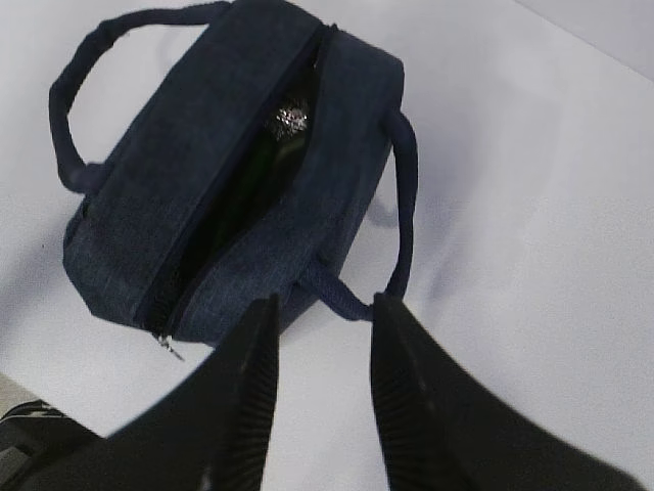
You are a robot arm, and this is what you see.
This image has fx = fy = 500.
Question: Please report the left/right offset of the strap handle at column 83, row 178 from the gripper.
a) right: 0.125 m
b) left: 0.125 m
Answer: b) left: 0.125 m

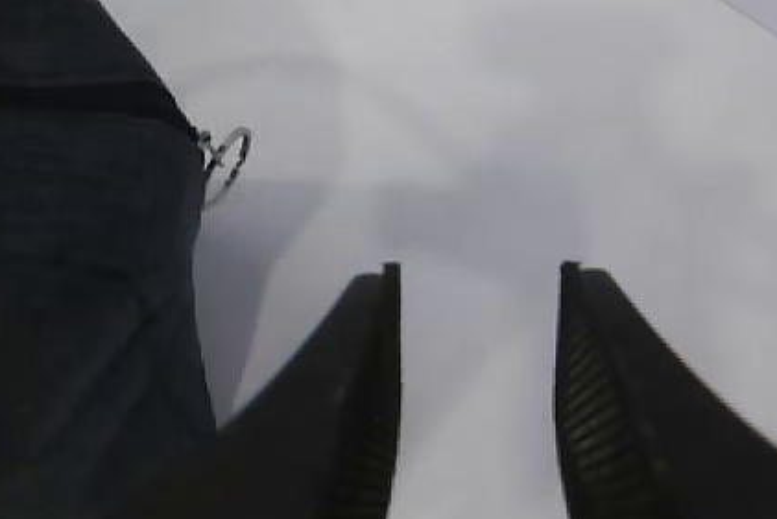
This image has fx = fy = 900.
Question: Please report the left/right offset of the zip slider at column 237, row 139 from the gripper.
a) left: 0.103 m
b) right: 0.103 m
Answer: a) left: 0.103 m

